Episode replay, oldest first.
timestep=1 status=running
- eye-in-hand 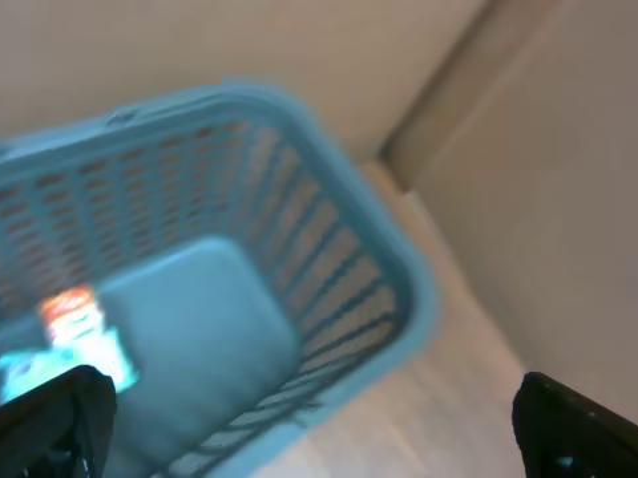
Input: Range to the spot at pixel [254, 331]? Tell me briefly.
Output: Roughly 56.1cm from the viewpoint.
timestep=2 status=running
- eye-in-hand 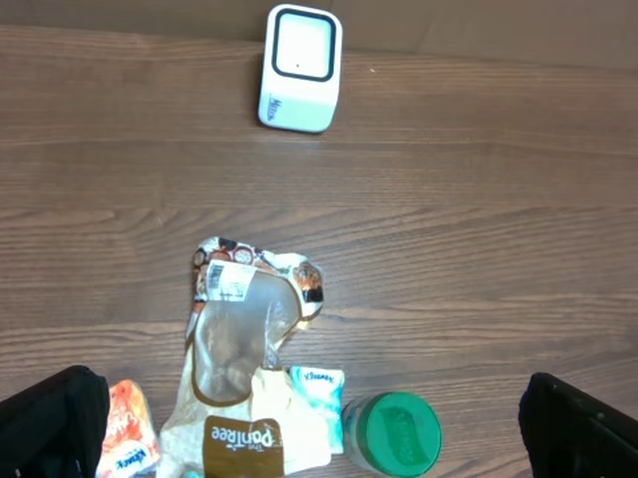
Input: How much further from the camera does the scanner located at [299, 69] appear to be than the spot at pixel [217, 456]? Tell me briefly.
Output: The scanner located at [299, 69] is 13.6cm farther back.
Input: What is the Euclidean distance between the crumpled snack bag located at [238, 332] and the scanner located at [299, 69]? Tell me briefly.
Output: Close to 30.2cm.
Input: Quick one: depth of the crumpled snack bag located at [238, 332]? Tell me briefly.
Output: It's 39.1cm away.
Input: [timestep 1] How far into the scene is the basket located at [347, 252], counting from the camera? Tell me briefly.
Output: I'd say 43.3cm.
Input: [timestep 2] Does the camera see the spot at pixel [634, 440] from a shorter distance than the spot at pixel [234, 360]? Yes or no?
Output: Yes
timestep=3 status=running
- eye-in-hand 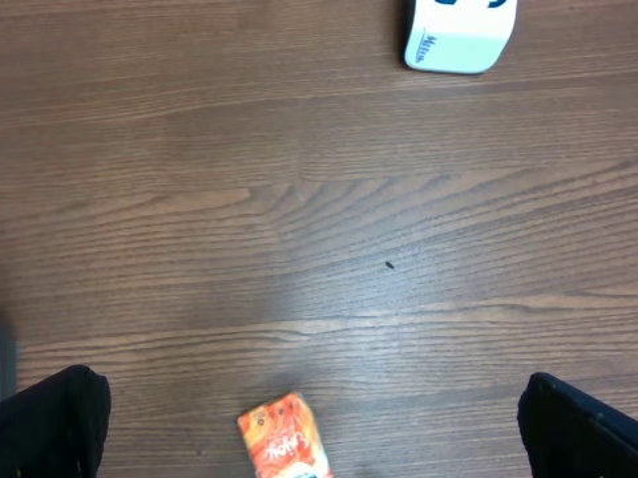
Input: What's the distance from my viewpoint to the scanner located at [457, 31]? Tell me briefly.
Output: 38.6cm or so.
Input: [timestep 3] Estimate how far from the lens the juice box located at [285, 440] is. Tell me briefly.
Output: About 31.9cm from the camera.
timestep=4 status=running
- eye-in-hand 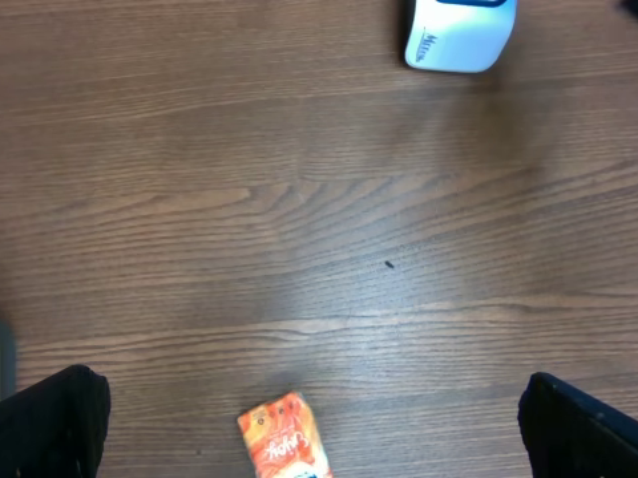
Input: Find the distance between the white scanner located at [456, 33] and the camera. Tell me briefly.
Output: Roughly 38.7cm.
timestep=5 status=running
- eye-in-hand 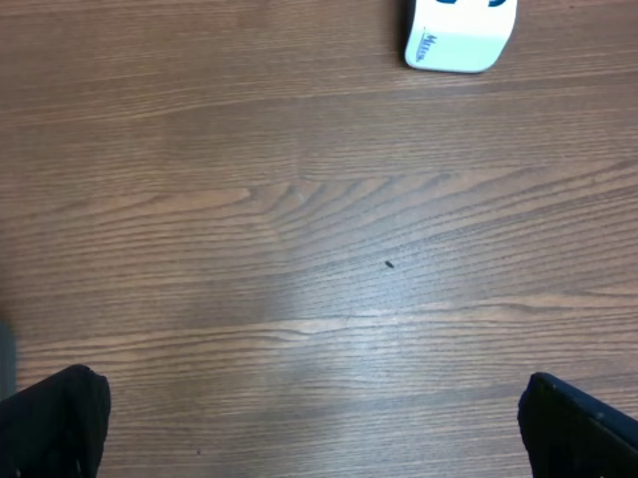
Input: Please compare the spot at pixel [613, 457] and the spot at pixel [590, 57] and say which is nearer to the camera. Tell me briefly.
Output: Closer: the spot at pixel [613, 457]
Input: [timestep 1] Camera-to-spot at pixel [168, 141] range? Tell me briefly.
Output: 40.3cm.
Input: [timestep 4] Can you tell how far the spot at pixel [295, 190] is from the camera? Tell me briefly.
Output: The camera is 39.6cm from the spot at pixel [295, 190].
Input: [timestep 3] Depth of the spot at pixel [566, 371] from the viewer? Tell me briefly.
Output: Approximately 36.9cm.
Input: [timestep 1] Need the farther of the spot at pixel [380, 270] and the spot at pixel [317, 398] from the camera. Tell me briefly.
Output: The farther one is the spot at pixel [380, 270].
